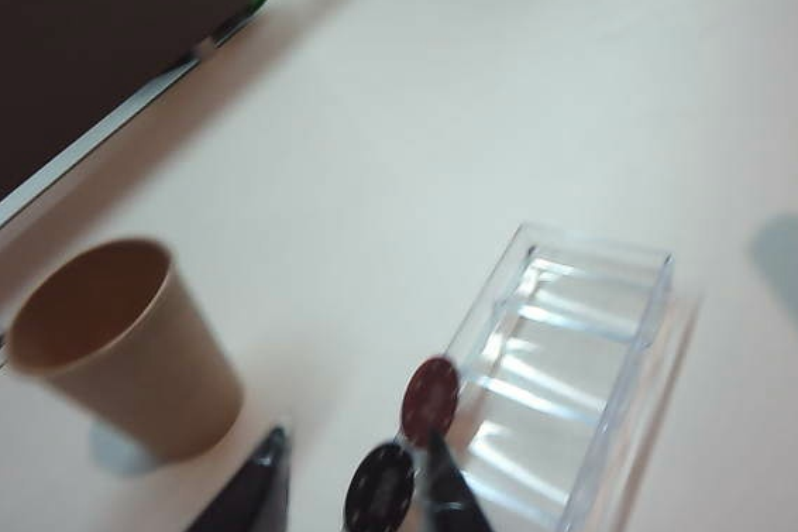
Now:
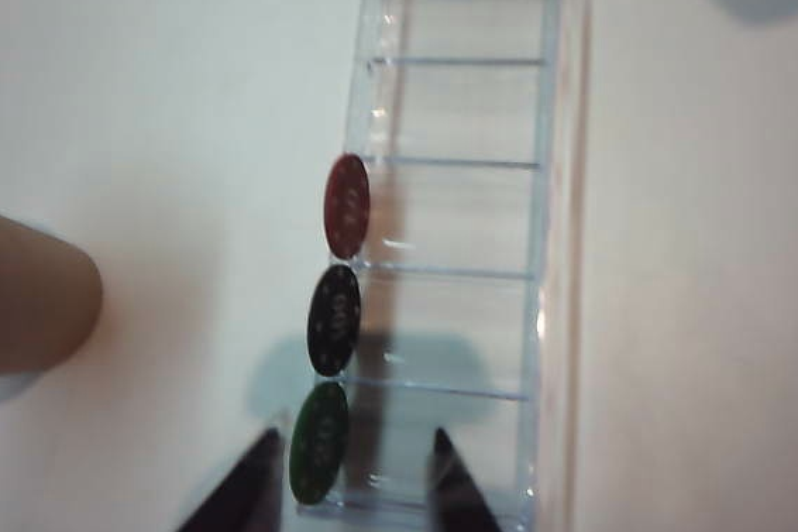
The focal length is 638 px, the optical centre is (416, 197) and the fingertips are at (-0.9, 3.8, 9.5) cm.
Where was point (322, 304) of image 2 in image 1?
[372, 466]
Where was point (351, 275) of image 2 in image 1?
[410, 466]
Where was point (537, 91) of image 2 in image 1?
[623, 366]
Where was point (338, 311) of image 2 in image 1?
[384, 490]
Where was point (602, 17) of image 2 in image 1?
[699, 326]
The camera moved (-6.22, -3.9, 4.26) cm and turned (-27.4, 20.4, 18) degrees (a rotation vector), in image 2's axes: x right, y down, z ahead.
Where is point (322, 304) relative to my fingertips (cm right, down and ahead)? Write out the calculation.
Same point in image 1: (372, 466)
Lens distortion: small
Corrected for the turn = (372, 466) rotated by (27.4, -20.4, -18) degrees = (181, 192)
Disparity in x = 181 − 322 = -141 px
Pixels from centre = 181 − 416 = -235 px
Depth = (focal length × move right − pixels from centre × move ahead) ÷ disparity = (638 × (-6.22) − (-235) × 4.26) ÷ (-141) = (-3968.36 − (-1001.1)) ÷ (-141) = -2967.26 ÷ (-141) = 21.0 cm
Right of the camera = (x − centre x) × depth ÷ focal length = (322 − 416) × 21.0 ÷ 638 = -3.1 cm
Down from the camera = (y − centre y) × depth ÷ focal length = (304 − 197) × 21.0 ÷ 638 = 3.5 cm
Offset = (right, down, depth) − fingertips = (-3.1, 3.5, 21.0) − (-0.9, 3.8, 9.5) = (-2.2, -0.3, 11.5) cm
Is that point where the fingertips would close? no
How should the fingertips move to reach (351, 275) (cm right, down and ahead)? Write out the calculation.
Same point in image 1: (410, 466)
Lens distortion: small
Corrected for the turn = (410, 466) rotated by (27.4, -20.4, -18) degrees = (217, 178)
Disparity in x = 217 − 351 = -134 px
Pixels from centre = 217 − 416 = -199 px
Depth = (focal length × move right − pixels from centre × move ahead) ÷ disparity = (638 × (-6.22) − (-199) × 4.26) ÷ (-134) = (-3968.36 − (-847.74)) ÷ (-134) = -3120.62 ÷ (-134) = 23.3 cm
Right of the camera = (x − centre x) × depth ÷ focal length = (351 − 416) × 23.3 ÷ 638 = -2.4 cm
Down from the camera = (y − centre y) × depth ÷ focal length = (275 − 197) × 23.3 ÷ 638 = 2.8 cm
Offset = (right, down, depth) − fingertips = (-2.4, 2.8, 23.3) − (-0.9, 3.8, 9.5) = (-1.5, -1.0, 13.8) cm
Is that point where the fingertips would close? no
